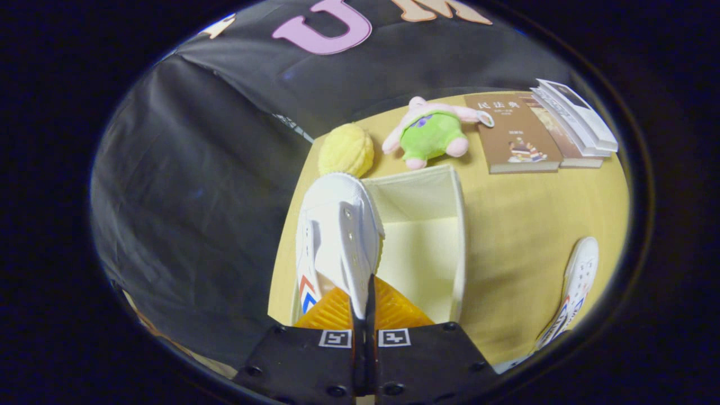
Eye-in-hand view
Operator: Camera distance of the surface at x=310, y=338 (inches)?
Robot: About 2.4 in
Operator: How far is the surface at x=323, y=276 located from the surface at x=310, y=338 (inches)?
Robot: About 2.5 in
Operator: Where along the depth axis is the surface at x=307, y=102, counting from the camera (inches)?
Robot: About 24.3 in
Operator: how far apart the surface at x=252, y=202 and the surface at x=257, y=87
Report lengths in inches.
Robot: About 22.5 in
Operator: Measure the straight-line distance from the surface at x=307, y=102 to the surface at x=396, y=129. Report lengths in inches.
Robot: About 19.8 in
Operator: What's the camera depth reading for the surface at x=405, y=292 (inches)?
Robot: About 11.7 in
